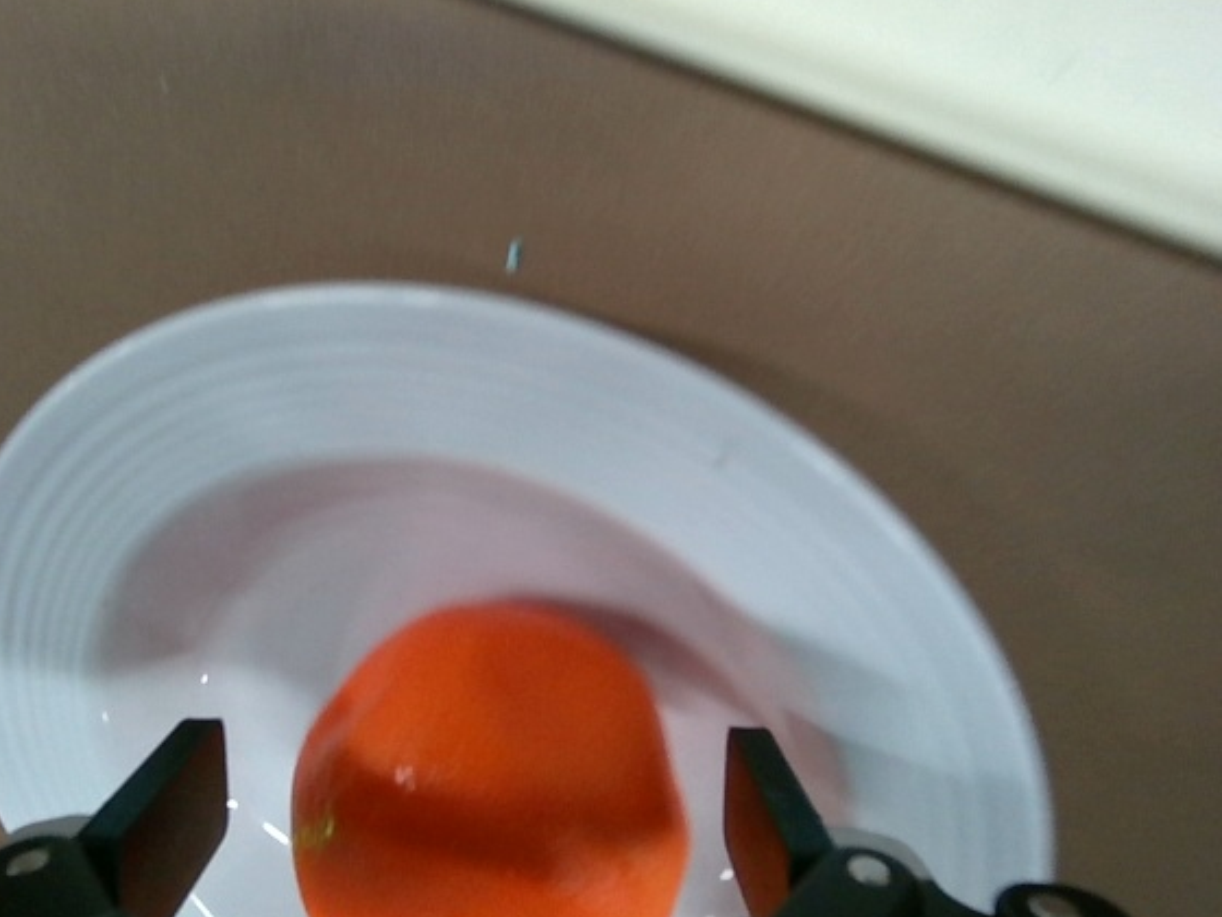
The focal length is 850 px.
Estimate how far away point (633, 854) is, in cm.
14.1
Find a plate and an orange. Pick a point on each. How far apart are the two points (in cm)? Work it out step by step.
Plate: pixel (289, 470), depth ~ 15.3 cm
Orange: pixel (487, 815), depth ~ 13.7 cm
Gap across the image ~ 6.7 cm
Depth gap = 15.3 - 13.7 = 1.6 cm
Straight-line distance = sqrt(gap across the image**2 + depth gap**2) = sqrt(6.7**2 + 1.6**2) = 6.9 cm
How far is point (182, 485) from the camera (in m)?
0.157
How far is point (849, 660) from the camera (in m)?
0.134
